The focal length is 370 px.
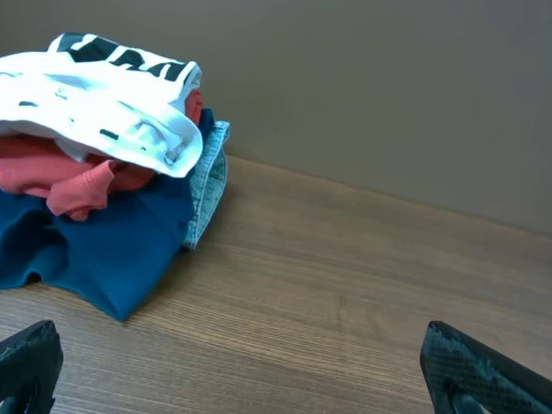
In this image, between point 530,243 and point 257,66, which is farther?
point 530,243

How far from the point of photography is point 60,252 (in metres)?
0.301

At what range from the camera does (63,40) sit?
34.5cm

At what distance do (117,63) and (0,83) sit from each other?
0.411 feet

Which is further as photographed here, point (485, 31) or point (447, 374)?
point (485, 31)

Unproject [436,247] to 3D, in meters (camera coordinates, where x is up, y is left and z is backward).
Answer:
(-0.056, -0.216, -0.525)

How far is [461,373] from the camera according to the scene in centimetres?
8.2

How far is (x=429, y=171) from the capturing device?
0.618 meters

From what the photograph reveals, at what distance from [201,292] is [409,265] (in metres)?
0.266

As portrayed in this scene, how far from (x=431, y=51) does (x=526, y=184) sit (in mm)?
269

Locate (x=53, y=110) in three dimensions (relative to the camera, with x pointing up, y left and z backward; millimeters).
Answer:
(68, 158, -251)

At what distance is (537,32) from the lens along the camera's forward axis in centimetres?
51.0

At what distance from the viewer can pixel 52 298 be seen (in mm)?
286

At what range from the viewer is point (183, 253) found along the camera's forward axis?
1.236 ft

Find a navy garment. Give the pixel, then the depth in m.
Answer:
(73, 248), 0.291 m

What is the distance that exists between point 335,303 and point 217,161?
24.3 cm

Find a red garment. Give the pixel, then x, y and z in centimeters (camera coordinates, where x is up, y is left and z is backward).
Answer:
(48, 173), at (2.6, 17.5, -27.3)

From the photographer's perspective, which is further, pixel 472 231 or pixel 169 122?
pixel 472 231

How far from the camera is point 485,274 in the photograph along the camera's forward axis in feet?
1.639
